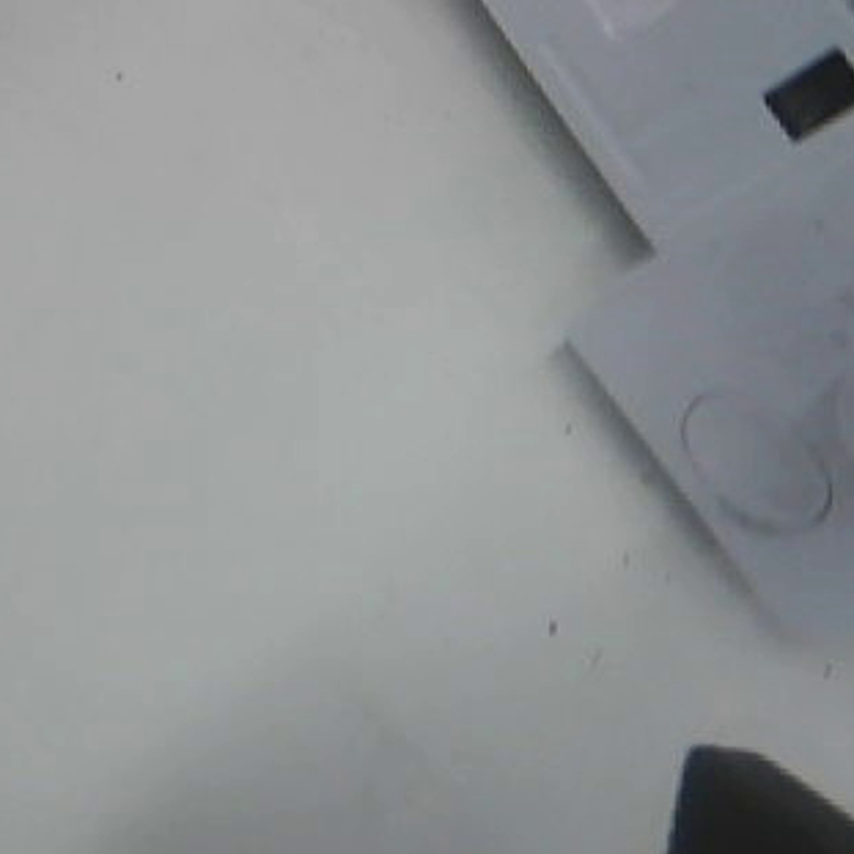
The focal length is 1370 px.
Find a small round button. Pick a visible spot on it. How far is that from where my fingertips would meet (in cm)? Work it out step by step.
Where the fingertips would meet: at (276, 851), depth: about 12.0 cm
Small round button: at (764, 479), depth: about 29.3 cm
Forward = object depth - fingertip depth = 29.3 - 12.0 = 17.3 cm
Right of the fingertips: about 10.4 cm
Down from the fingertips: about -3.5 cm
Straight-line distance = sqrt(forward^2 + right^2 + down^2) = sqrt(17.3^2 + 10.4^2 + (-3.5)^2) = 20.5 cm
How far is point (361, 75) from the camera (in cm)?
33.6
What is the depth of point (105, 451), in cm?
29.9
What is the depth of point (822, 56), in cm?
22.3
